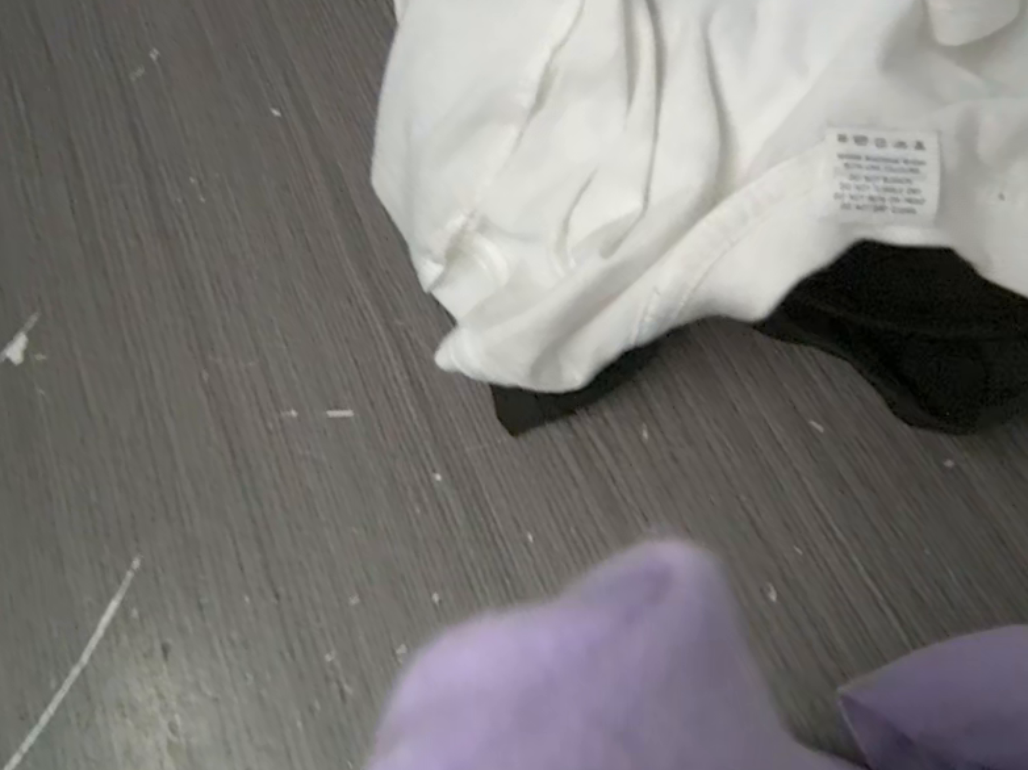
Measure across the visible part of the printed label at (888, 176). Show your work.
Physical span ~ 2.8 cm
Edges: (831, 176), (940, 176)
Apparent span = 940 - 831 = 109 px
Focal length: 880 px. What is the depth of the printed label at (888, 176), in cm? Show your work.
Distance = focal length * physical span / apparent span = 880 * 2.8 / 109 = 22.6 cm
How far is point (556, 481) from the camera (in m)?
0.291
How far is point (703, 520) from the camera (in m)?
0.282
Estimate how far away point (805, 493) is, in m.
0.284
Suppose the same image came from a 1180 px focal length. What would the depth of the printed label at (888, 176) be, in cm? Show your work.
Distance = focal length * physical span / apparent span = 1180 * 2.8 / 109 = 30.3 cm
